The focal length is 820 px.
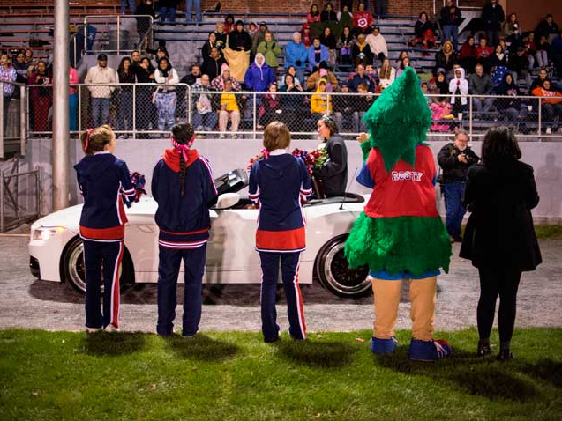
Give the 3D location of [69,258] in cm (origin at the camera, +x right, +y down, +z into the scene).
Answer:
(-232, 53, 896)

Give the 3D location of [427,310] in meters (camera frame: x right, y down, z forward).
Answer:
(1.15, 0.79, 6.45)

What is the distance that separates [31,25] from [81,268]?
1687cm

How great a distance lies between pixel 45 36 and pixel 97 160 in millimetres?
17468

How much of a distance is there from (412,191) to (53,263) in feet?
14.3

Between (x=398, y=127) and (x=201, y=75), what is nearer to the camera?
(x=398, y=127)

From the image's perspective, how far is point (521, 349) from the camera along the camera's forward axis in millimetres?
6803

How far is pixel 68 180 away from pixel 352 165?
5.58 meters

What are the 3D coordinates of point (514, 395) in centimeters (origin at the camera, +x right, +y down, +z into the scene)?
(161, 128, 568)

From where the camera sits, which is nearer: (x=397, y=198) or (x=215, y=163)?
(x=397, y=198)

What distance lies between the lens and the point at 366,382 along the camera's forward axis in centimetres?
592

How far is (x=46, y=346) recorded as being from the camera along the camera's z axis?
269 inches

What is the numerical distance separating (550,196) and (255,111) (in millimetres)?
6288

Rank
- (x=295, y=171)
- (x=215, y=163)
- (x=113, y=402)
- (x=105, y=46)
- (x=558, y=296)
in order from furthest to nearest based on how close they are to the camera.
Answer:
1. (x=105, y=46)
2. (x=215, y=163)
3. (x=558, y=296)
4. (x=295, y=171)
5. (x=113, y=402)

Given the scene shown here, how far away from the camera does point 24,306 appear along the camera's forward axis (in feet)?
28.9

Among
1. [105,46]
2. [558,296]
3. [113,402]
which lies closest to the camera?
[113,402]

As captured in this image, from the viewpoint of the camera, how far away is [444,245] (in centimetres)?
645

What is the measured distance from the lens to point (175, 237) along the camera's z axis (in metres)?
7.02

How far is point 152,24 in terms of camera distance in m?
21.2

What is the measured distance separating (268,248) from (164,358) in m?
1.24

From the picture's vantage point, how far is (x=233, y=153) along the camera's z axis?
636 inches

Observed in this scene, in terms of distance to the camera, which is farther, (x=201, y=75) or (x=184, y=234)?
(x=201, y=75)

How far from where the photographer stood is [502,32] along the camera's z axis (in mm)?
23060
